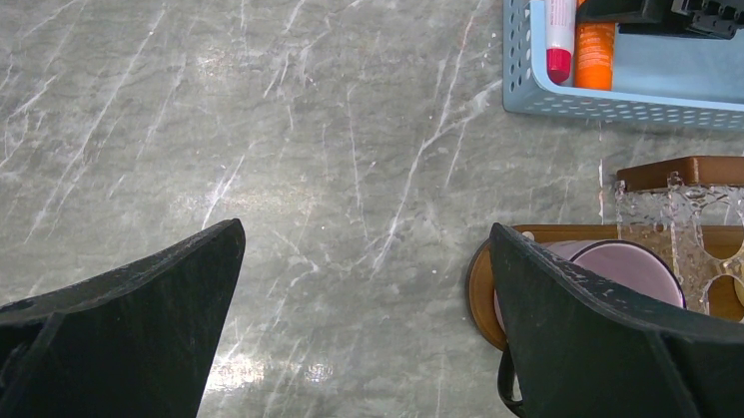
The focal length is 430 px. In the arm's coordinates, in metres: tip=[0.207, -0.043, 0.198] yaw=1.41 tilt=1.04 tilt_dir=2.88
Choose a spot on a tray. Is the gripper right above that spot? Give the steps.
Tray: pixel (723, 237)
Going straight down, the gripper lands at: (331, 238)
Offset right in the image: about 0.293 m
Offset up in the image: about 0.003 m
Image right, in the arm's axes = (cos(yaw), sin(yaw)) = (cos(1.41), sin(1.41)) = (0.160, 0.987)
Image up, in the arm's axes = (-sin(yaw), cos(yaw)) = (-0.987, 0.160)
Move = offset right * image right + offset up * image up = 0.293 * (0.160, 0.987) + 0.003 * (-0.987, 0.160) = (0.044, 0.290) m
Goal = tip + move = (0.207, -0.043) + (0.044, 0.290) = (0.251, 0.247) m
Distance to move = sqrt(0.044^2 + 0.290^2) = 0.293 m
Lined up (within 0.02 m)? 0.293 >= 0.02, so no
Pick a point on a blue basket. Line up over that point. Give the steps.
Blue basket: pixel (696, 83)
Going straight down, the gripper lands at: (331, 238)
Offset right in the image: about 0.335 m
Offset up in the image: about 0.148 m
Image right, in the arm's axes = (cos(yaw), sin(yaw)) = (cos(1.41), sin(1.41)) = (0.160, 0.987)
Image up, in the arm's axes = (-sin(yaw), cos(yaw)) = (-0.987, 0.160)
Move = offset right * image right + offset up * image up = 0.335 * (0.160, 0.987) + 0.148 * (-0.987, 0.160) = (-0.092, 0.354) m
Goal = tip + move = (0.207, -0.043) + (-0.092, 0.354) = (0.115, 0.311) m
Distance to move = sqrt((-0.092)^2 + 0.354^2) = 0.366 m
Lined up before moving (within 0.02 m)? 0.366 >= 0.02, so no
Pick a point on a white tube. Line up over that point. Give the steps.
White tube: pixel (558, 24)
Going straight down, the gripper lands at: (331, 238)
Offset right in the image: about 0.180 m
Offset up in the image: about 0.178 m
Image right, in the arm's axes = (cos(yaw), sin(yaw)) = (cos(1.41), sin(1.41)) = (0.160, 0.987)
Image up, in the arm's axes = (-sin(yaw), cos(yaw)) = (-0.987, 0.160)
Move = offset right * image right + offset up * image up = 0.180 * (0.160, 0.987) + 0.178 * (-0.987, 0.160) = (-0.147, 0.206) m
Goal = tip + move = (0.207, -0.043) + (-0.147, 0.206) = (0.060, 0.163) m
Distance to move = sqrt((-0.147)^2 + 0.206^2) = 0.253 m
Lined up before moving (within 0.02 m)? 0.253 >= 0.02, so no
